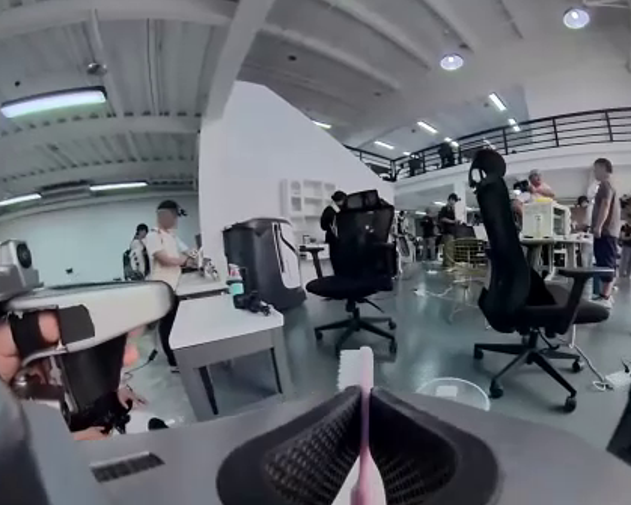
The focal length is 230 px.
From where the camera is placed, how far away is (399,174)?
26.405 feet

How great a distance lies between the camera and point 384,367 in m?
1.252

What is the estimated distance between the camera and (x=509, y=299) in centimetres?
73.7

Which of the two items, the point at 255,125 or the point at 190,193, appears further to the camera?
the point at 190,193

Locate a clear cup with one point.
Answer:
(455, 395)

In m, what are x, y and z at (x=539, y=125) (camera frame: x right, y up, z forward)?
(5.309, 3.418, 3.616)

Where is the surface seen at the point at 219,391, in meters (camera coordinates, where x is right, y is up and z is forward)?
(-0.597, -0.785, 1.186)

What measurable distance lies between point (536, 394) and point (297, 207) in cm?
402.4

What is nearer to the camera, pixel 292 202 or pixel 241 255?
pixel 241 255

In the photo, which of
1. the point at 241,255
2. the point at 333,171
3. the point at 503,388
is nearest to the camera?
the point at 503,388

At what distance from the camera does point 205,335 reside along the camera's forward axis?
2.597 feet

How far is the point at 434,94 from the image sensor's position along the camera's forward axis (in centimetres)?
593.8

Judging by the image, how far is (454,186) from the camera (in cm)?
587.3

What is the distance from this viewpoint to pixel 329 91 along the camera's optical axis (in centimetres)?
732.0

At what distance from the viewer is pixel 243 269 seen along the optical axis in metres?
1.197

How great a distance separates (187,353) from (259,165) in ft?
11.853

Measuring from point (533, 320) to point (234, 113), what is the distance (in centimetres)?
456.1

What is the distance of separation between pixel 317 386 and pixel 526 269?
3.922 feet
